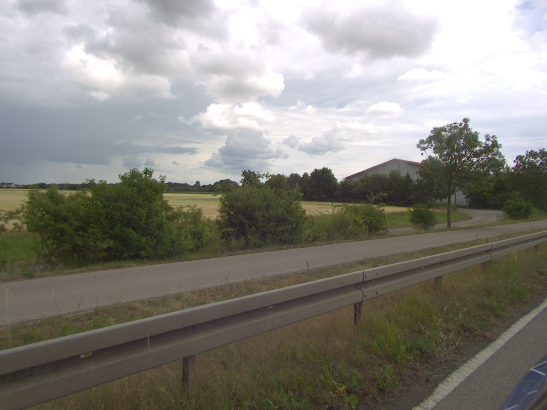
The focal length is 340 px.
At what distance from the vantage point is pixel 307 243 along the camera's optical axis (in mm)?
11760

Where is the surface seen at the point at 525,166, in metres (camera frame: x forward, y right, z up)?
(46.45, 34.17, 5.02)

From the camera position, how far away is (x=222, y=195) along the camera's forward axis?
11485 mm

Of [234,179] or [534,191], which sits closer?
[234,179]

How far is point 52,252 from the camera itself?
823cm

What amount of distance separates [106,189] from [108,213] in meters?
0.63

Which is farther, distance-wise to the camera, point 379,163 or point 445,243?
point 379,163

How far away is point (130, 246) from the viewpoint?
8.43 metres

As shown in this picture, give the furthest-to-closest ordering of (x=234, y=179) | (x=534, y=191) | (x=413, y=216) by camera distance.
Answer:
(x=534, y=191), (x=413, y=216), (x=234, y=179)

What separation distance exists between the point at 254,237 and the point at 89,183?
493 cm

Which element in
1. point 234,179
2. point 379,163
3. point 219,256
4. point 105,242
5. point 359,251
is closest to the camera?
point 105,242

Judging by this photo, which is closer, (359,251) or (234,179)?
(359,251)

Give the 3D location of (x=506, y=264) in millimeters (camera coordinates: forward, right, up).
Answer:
(6749, 4586, -1131)

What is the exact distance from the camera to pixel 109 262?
742 centimetres

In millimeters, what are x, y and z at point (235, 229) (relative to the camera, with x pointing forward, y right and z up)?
(11449, -1294, -779)

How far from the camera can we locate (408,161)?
74.8 m

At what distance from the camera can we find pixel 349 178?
235 ft

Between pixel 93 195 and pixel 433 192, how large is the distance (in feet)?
192

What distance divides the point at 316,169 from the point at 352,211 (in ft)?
210

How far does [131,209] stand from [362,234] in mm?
10396

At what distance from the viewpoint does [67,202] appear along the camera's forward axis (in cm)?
831

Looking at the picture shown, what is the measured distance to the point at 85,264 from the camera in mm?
8176

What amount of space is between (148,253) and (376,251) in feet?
21.2
